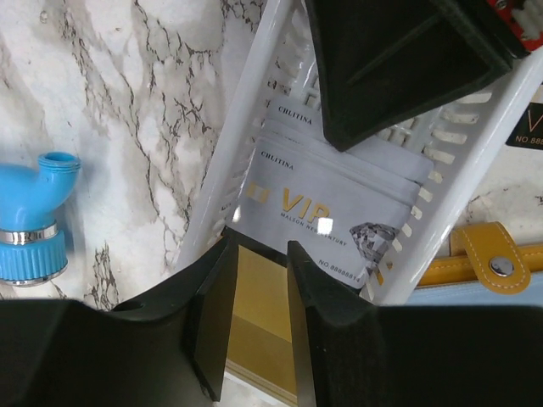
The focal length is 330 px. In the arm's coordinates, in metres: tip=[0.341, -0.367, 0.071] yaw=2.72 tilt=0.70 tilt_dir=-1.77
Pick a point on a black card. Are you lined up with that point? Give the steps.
Black card: pixel (527, 136)
Spot straight below the gripper: (273, 229)
Gap right in the picture ≈ 0.126 m
Gap up in the picture ≈ 0.050 m
Picture right, in the arm's axes = (cos(yaw), sin(yaw)) = (cos(2.72), sin(2.72)) = (-0.912, 0.409)
Picture up, in the arm's axes = (-sin(yaw), cos(yaw)) = (-0.409, -0.912)
Move = gap right · picture right + gap up · picture up = 0.126 · (-0.912, 0.409) + 0.050 · (-0.409, -0.912) = (-0.135, 0.006) m
New position = tip + move = (0.341, -0.367) + (-0.135, 0.006) = (0.206, -0.361) m
Distance to move = √((-0.135)² + 0.006²) = 0.135 m
Lined up (within 0.02 m)? 0.135 ≥ 0.02, so no
